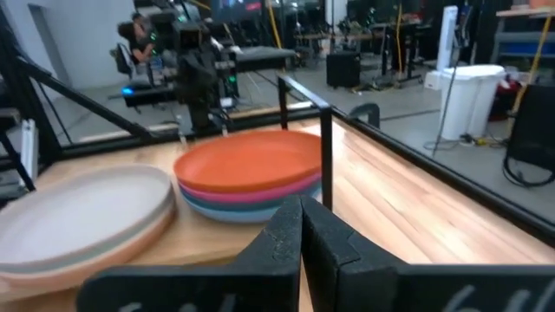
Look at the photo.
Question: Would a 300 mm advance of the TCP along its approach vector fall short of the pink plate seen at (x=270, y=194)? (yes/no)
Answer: no

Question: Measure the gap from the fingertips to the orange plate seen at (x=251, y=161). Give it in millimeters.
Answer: ~310 mm

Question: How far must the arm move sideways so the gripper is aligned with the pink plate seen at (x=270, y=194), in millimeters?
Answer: left by 16 mm

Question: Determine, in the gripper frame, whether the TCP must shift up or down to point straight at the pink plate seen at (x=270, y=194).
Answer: down

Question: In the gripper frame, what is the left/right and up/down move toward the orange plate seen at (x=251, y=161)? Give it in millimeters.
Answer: left by 46 mm, down by 97 mm

